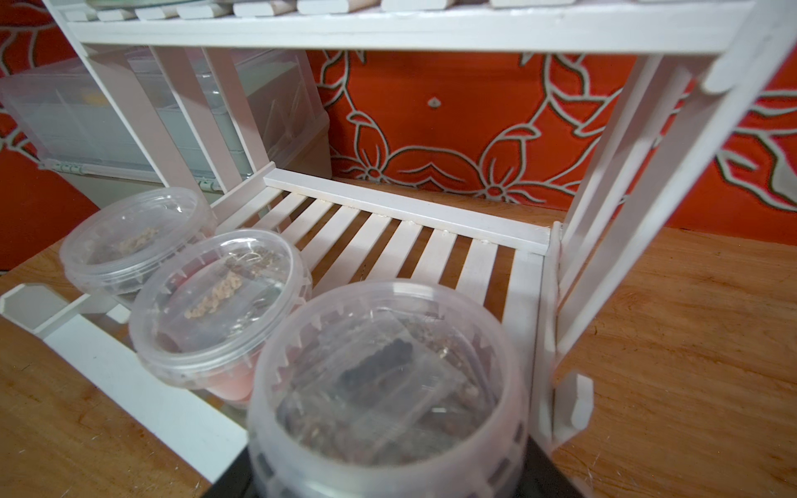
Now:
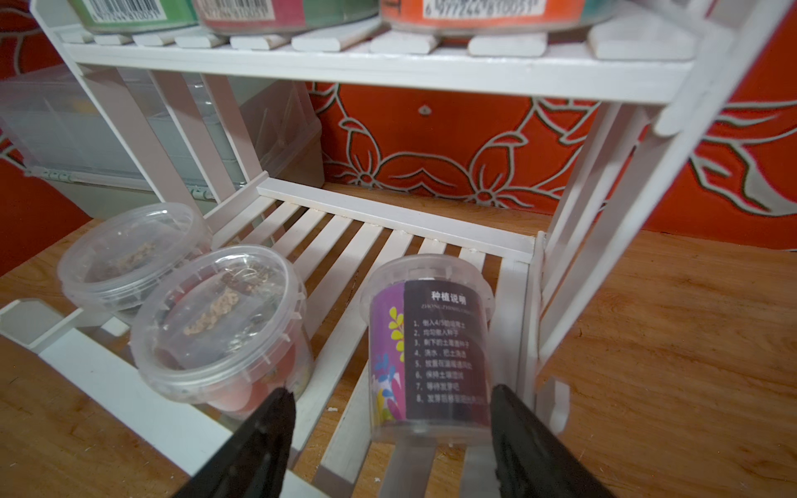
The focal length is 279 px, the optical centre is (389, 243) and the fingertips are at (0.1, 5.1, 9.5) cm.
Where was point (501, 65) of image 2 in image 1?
[527, 17]
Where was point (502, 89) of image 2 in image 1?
[528, 46]
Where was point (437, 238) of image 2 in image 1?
[447, 228]
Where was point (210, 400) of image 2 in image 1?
[210, 386]
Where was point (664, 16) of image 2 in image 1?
out of view
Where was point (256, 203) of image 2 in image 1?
[262, 194]
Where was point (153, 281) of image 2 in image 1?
[155, 265]
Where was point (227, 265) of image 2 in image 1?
[230, 249]
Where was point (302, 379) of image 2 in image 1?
[308, 368]
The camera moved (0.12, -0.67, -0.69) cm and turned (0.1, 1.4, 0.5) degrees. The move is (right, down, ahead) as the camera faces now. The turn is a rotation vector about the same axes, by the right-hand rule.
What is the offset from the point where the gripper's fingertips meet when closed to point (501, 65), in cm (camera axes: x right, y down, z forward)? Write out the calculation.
Same point in image 1: (527, 17)
Lens distortion: small
With the camera's turn undone = (527, 17) rotated by (-0.1, -1.4, -0.5) degrees = (516, 19)
Disparity in y = 19 - 65 = -46 px
Pixels from centre = 19 - 243 = -224 px
Depth = (focal length * move down - pixels from centre * move ahead) / disparity = (279 * (-0.67) - (-224) * (-0.69)) / (-46) = (-186.93 - 154.56) / (-46) = -341.49 / (-46) = 7.4 cm
Right of the camera ~ 3.0 cm
Down from the camera ~ -4.4 cm
Offset = (right, down, depth) - fingertips = (3.0, -4.4, 7.4) - (0.1, 5.1, 9.5) = (2.9, -9.5, -2.1) cm
Is that point where the fingertips would close? no
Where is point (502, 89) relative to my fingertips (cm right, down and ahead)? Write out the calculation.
Same point in image 1: (528, 46)
Lens distortion: small
With the camera's turn undone = (528, 46) rotated by (-0.1, -1.4, -0.5) degrees = (518, 48)
Disparity in y = 48 - 89 = -41 px
Pixels from centre = 48 - 243 = -195 px
Depth = (focal length * move down - pixels from centre * move ahead) / disparity = (279 * (-0.67) - (-195) * (-0.69)) / (-41) = (-186.93 - 134.55) / (-41) = -321.48 / (-41) = 7.8 cm
Right of the camera ~ 3.2 cm
Down from the camera ~ -4.0 cm
Offset = (right, down, depth) - fingertips = (3.2, -4.0, 7.8) - (0.1, 5.1, 9.5) = (3.1, -9.1, -1.7) cm
Is that point where the fingertips would close? no
